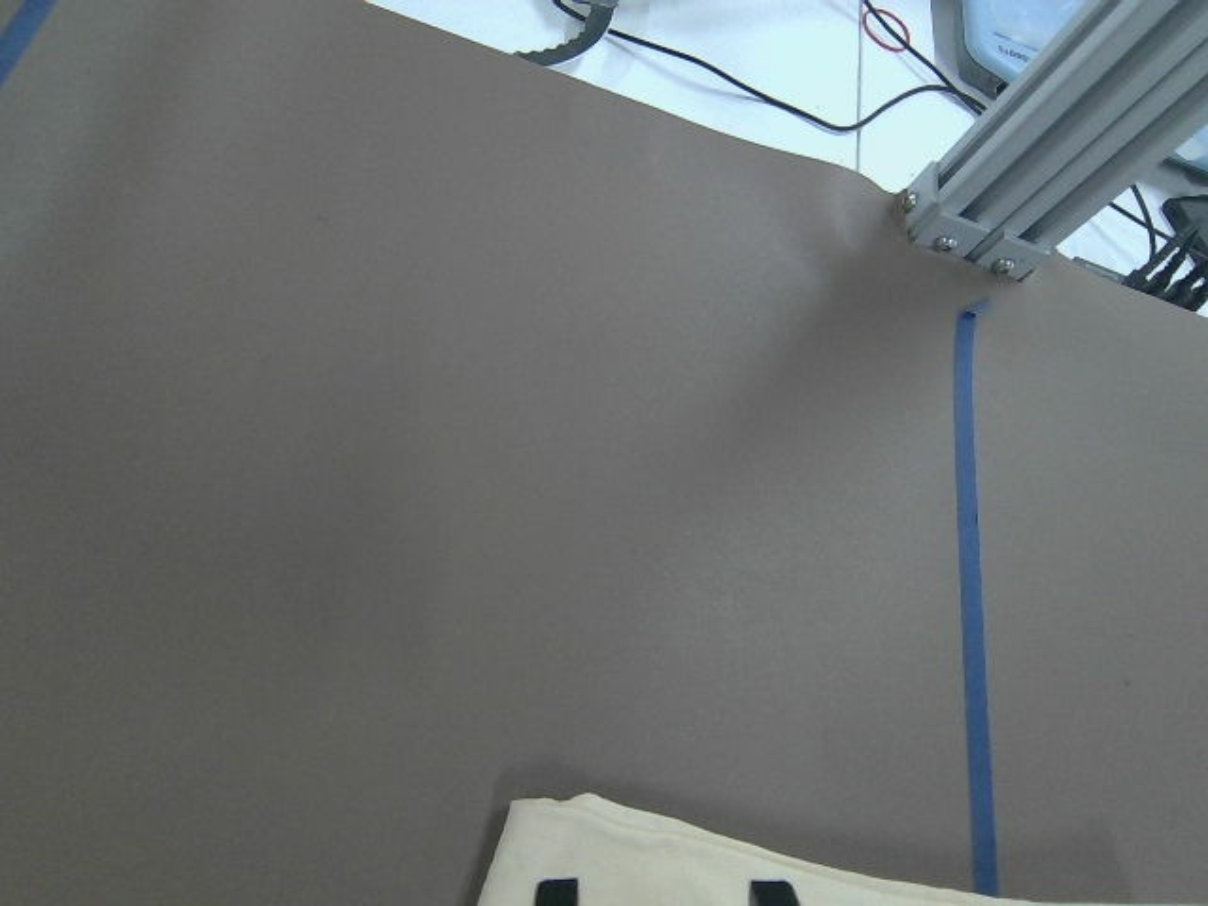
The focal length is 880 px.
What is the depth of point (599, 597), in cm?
29.8
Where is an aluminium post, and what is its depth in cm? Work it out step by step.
Pixel: (1057, 134)
Endpoints: (1018, 79), (1125, 186)
Size in pixels = √((1125 − 1018)² + (186 − 79)²) = 151 px
Physical size ≈ 6.5 cm
Distance = focal length × physical size / size in pixels = 880 × 6.5 / 151 = 37.9 cm
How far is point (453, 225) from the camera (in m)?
0.34
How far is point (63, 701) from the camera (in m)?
0.24
